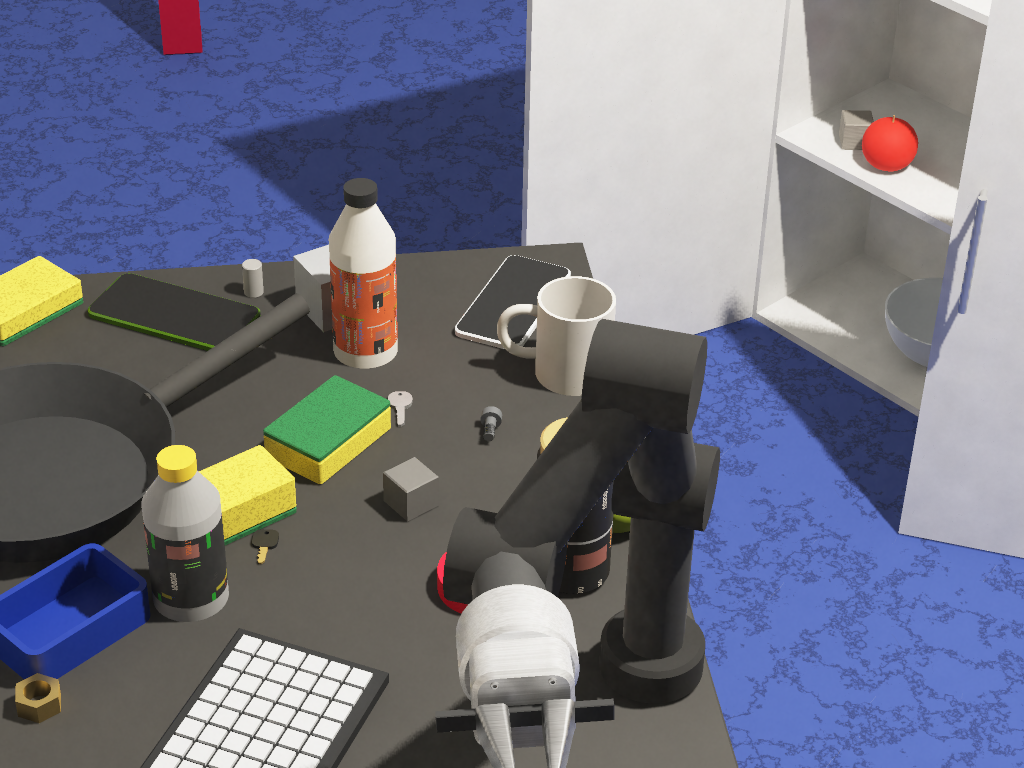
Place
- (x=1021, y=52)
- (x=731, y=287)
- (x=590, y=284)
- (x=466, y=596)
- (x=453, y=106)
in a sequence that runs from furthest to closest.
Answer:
(x=453, y=106)
(x=731, y=287)
(x=1021, y=52)
(x=590, y=284)
(x=466, y=596)

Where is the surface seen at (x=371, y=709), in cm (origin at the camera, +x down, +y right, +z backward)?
(24.9, -10.8, -158.4)

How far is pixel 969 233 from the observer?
7.972ft

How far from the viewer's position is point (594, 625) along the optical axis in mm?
1666

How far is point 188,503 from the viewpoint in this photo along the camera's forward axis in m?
1.599

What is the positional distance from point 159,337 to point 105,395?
0.128 m

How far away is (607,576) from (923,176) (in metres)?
1.304

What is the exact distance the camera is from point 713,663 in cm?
253.5

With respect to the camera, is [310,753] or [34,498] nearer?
[310,753]

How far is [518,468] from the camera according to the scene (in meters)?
1.819

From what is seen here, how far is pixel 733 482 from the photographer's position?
2.806 meters

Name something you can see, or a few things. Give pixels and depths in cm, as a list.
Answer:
- cube (411, 489): 174.3 cm
- bottle (184, 539): 160.7 cm

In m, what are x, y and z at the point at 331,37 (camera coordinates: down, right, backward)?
(-0.633, -0.330, -3.780)

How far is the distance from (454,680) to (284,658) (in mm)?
133

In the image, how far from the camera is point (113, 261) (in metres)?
3.198

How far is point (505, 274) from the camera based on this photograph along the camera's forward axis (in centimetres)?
204.1

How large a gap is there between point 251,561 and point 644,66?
1.226 m

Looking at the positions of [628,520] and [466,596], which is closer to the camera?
[466,596]
